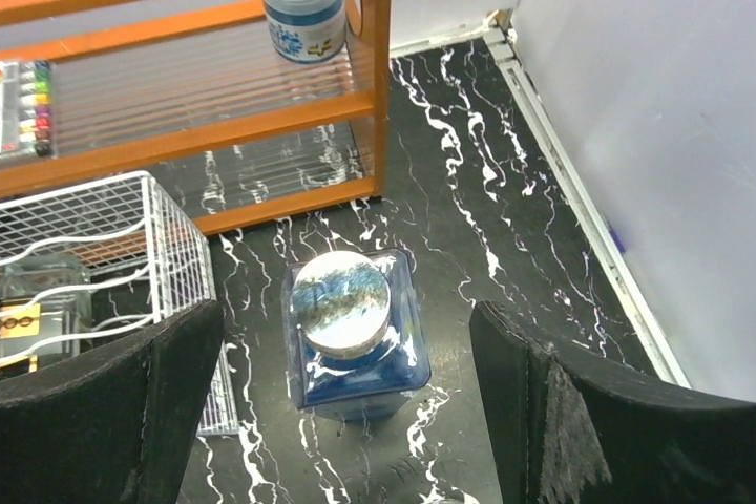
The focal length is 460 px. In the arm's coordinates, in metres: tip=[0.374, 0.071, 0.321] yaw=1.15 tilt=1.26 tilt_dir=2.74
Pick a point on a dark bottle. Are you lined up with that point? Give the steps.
Dark bottle: pixel (353, 335)
Going straight down, the gripper lands at: (347, 310)
Error right in the picture: about 0.003 m
Error up in the picture: about -0.009 m
Picture right, in the arm's axes = (cos(yaw), sin(yaw)) = (cos(1.15), sin(1.15)) = (0.408, 0.913)
Picture up, in the arm's axes = (-sin(yaw), cos(yaw)) = (-0.913, 0.408)
Move = error right * picture right + error up * picture up = 0.003 * (0.408, 0.913) + (-0.009) * (-0.913, 0.408) = (0.009, -0.001) m
New position = tip + move = (0.374, 0.071) + (0.009, -0.001) = (0.383, 0.070) m
Distance to move = sqrt(0.009^2 + (-0.001)^2) = 0.009 m
Lined up (within 0.02 m)? 0.009 < 0.02, so yes
